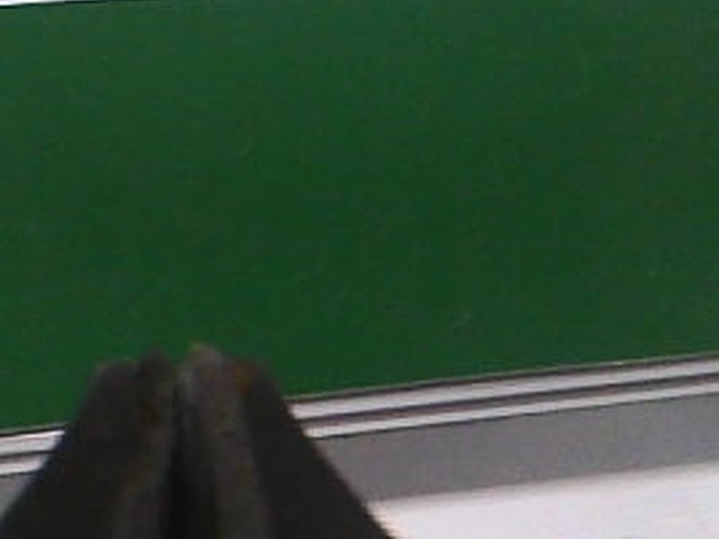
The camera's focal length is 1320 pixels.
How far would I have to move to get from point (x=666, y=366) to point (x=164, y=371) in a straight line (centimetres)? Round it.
28 centimetres
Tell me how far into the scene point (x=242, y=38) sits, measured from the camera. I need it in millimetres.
414 millimetres
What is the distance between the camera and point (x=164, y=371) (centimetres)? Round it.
11 centimetres
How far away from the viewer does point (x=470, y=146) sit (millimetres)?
404 millimetres
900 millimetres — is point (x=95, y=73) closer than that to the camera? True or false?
True
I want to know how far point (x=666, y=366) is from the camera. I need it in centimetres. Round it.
37 centimetres
